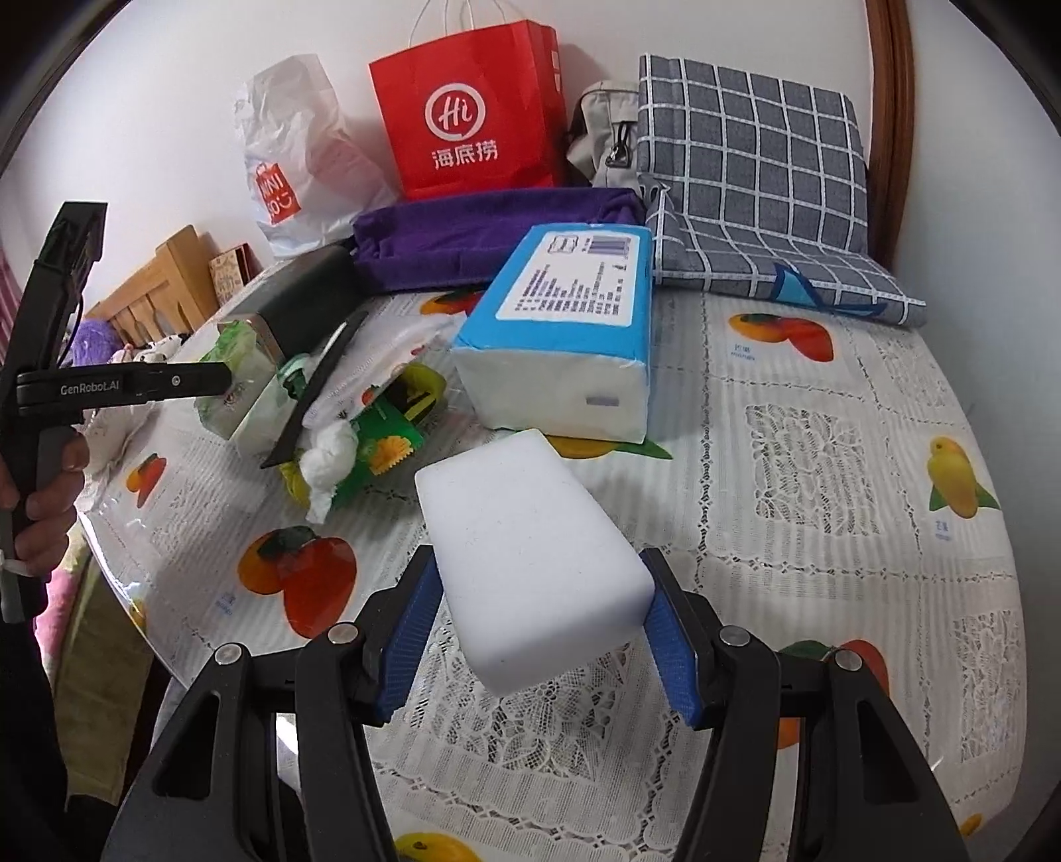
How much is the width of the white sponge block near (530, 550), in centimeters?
Approx. 4.9 centimeters.
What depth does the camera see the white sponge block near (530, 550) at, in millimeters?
Approx. 106 millimeters.
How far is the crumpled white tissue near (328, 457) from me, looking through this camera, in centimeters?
Approx. 16.2 centimeters.
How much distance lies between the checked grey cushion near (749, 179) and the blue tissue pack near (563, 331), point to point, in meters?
Approx. 0.341 meters.
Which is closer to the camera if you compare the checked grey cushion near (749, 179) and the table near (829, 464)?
The table.
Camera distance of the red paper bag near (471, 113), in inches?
Approx. 15.0 inches.
